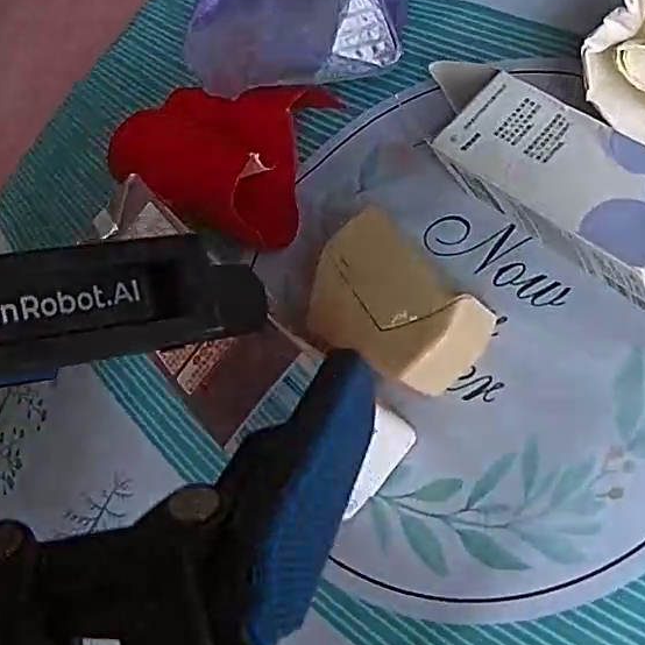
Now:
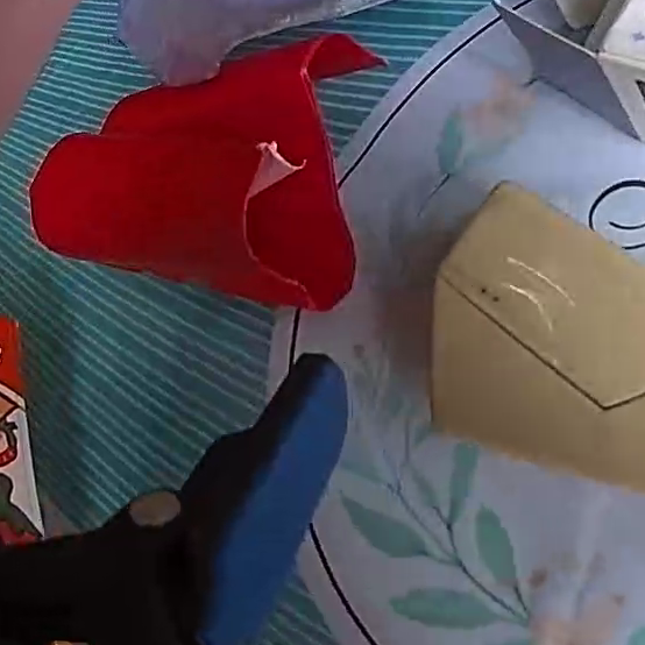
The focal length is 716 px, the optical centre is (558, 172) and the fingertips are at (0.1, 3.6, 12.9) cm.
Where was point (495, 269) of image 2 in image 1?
[349, 249]
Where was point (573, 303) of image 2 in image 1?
[380, 273]
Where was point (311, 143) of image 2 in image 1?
[283, 155]
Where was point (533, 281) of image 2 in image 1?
[365, 258]
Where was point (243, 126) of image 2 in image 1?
[246, 134]
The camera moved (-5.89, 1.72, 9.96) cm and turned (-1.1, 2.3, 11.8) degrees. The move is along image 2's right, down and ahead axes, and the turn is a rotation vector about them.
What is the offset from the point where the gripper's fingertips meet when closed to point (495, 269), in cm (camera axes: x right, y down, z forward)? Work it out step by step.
In image 1: (349, 249)
Lens distortion: small
Without the rotation = (349, 249) rotated by (1.1, -2.3, -11.8) degrees = (337, 281)
Parallax in x = 337 − 495 = -158 px
Pixels from centre = 337 − 558 = -221 px
Depth = (focal length × move right − pixels from centre × move ahead) ÷ parallax = (716 × (-5.89) − (-221) × 9.96) ÷ (-158) = (-4217.24 − (-2201.16)) ÷ (-158) = -2016.08 ÷ (-158) = 12.8 cm
Right of the camera = (x − centre x) × depth ÷ focal length = (495 − 558) × 12.8 ÷ 716 = -1.1 cm
Down from the camera = (y − centre y) × depth ÷ focal length = (269 − 172) × 12.8 ÷ 716 = 1.7 cm
From the fingertips = (right, down, depth) − fingertips = (-1.1, 1.7, 12.8) − (0.1, 3.6, 12.9) = (-1.2, -1.9, -0.1) cm
Would the fingertips close on that exact spot? no
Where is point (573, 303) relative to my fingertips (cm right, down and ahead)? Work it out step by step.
In image 1: (380, 273)
Lens distortion: small
Without the rotation = (380, 273) rotated by (1.1, -2.3, -11.8) degrees = (373, 298)
Parallax in x = 373 − 573 = -200 px
Pixels from centre = 373 − 558 = -185 px
Depth = (focal length × move right − pixels from centre × move ahead) ÷ parallax = (716 × (-5.89) − (-185) × 9.96) ÷ (-200) = (-4217.24 − (-1842.6)) ÷ (-200) = -2374.64 ÷ (-200) = 11.9 cm
Right of the camera = (x − centre x) × depth ÷ focal length = (573 − 558) × 11.9 ÷ 716 = 0.2 cm
Down from the camera = (y − centre y) × depth ÷ focal length = (303 − 172) × 11.9 ÷ 716 = 2.2 cm
From the fingertips = (right, down, depth) − fingertips = (0.2, 2.2, 11.9) − (0.1, 3.6, 12.9) = (0.1, -1.4, -1.0) cm
Would the fingertips close on that exact spot? maybe
